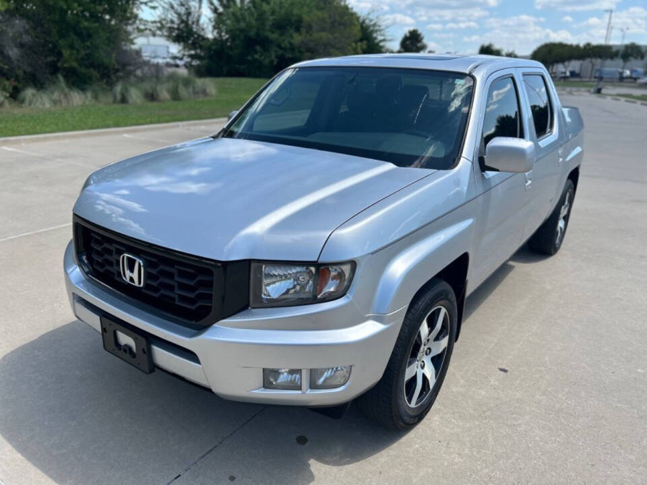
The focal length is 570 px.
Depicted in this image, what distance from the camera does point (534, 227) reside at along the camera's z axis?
4520 mm

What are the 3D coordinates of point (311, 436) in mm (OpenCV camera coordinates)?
(-60, 981, 2863)

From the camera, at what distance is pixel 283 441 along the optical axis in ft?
9.25

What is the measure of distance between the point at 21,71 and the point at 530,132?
17.6 m

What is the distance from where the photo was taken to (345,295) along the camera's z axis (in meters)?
2.27

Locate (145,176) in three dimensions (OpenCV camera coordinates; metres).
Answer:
(-0.91, -0.34, 2.89)

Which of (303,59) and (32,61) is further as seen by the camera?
(303,59)

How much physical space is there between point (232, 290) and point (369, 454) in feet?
3.74

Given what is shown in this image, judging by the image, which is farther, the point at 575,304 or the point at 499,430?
the point at 575,304

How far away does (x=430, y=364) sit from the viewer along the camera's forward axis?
2992mm

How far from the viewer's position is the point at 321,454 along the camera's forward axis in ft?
8.98

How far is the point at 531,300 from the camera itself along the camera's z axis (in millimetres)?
4637

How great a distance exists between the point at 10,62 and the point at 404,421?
1858 centimetres

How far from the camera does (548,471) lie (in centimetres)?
266

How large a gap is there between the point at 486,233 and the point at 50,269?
3.55 meters

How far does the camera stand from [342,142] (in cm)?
336

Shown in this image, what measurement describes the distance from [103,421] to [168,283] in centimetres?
98

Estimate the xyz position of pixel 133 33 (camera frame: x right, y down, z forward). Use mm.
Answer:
(-6984, -7703, 20828)

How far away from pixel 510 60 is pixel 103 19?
18.7 metres

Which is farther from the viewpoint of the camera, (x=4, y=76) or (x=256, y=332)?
(x=4, y=76)

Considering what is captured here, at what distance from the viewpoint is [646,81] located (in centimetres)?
6256

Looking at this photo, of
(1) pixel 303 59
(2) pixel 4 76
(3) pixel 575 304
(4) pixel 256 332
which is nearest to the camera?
(4) pixel 256 332

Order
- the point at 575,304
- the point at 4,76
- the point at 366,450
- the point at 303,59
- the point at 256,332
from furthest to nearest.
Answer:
the point at 303,59 > the point at 4,76 > the point at 575,304 > the point at 366,450 > the point at 256,332
